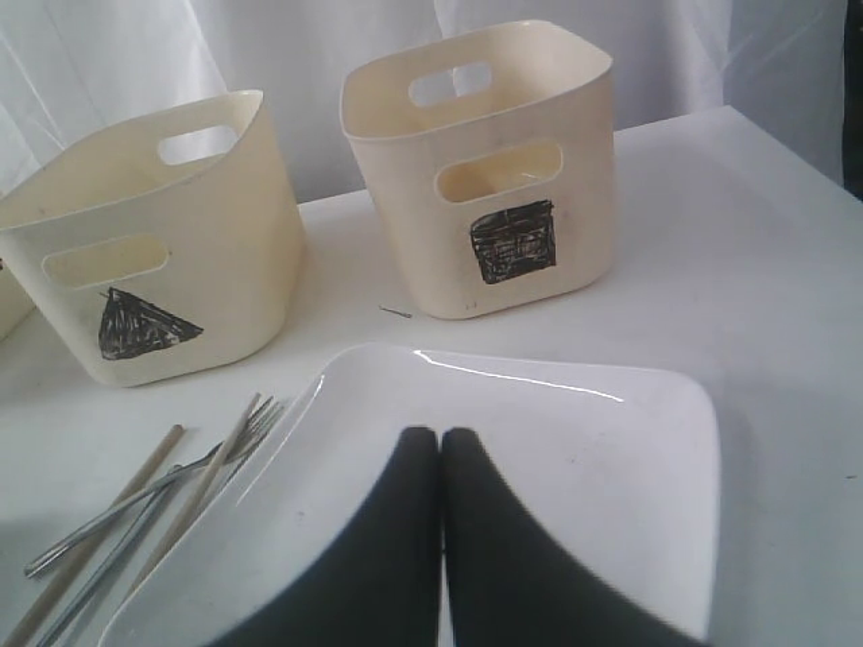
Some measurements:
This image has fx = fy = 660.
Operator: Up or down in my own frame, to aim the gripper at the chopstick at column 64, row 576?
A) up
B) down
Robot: B
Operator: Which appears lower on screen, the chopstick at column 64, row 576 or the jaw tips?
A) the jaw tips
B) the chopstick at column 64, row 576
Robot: B
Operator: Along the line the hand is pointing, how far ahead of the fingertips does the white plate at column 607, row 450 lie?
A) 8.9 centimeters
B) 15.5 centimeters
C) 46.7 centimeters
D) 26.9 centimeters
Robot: B
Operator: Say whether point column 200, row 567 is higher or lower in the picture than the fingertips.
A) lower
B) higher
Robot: A
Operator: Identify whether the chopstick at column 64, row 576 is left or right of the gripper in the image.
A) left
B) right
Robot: A
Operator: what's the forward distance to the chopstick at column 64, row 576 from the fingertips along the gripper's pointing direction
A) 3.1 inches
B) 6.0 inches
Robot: B
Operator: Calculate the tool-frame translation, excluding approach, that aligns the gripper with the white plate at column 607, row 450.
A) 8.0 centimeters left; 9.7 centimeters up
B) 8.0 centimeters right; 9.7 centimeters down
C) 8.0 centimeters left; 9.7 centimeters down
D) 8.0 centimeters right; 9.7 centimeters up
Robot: B
